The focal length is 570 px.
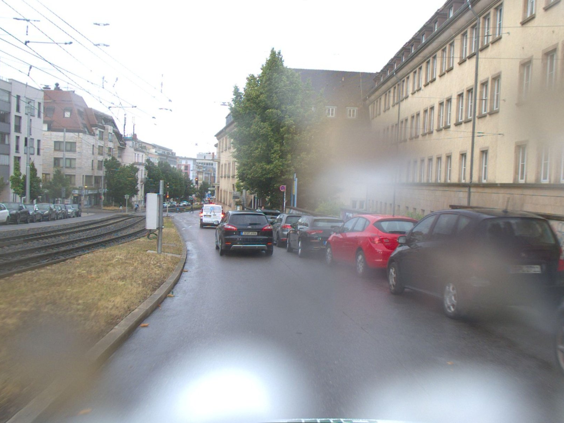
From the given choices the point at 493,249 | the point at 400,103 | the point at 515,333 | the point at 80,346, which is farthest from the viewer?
the point at 400,103

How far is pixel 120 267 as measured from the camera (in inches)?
494

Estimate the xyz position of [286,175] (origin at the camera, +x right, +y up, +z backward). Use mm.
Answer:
(346, 2703, -45053)

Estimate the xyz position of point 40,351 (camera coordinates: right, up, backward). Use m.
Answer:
(-2.27, -1.26, -5.44)

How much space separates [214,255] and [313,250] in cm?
323

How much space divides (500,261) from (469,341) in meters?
1.46

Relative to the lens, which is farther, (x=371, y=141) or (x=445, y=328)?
(x=371, y=141)

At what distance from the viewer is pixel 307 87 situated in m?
49.4

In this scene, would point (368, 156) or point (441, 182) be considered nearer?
point (441, 182)

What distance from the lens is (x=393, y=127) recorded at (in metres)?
59.4

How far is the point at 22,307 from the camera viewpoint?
7532 millimetres

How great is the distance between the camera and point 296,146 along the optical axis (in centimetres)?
4940

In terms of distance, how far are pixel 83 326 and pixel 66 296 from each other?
6.35ft

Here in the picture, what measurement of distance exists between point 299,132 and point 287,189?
10024 mm

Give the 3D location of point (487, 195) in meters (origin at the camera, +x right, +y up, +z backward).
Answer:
(11.68, 0.88, -31.98)

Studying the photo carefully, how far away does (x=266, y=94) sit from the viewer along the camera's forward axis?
5270 centimetres

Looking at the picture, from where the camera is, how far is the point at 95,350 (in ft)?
19.3

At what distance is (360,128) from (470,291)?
65.7 m

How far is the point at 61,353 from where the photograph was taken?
216 inches

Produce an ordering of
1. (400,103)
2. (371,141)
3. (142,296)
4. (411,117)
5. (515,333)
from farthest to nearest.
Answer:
(371,141) > (400,103) > (411,117) > (142,296) > (515,333)

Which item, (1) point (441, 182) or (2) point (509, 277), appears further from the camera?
(1) point (441, 182)

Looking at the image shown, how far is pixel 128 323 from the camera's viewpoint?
282 inches

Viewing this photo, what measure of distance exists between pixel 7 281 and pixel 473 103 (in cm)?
3085
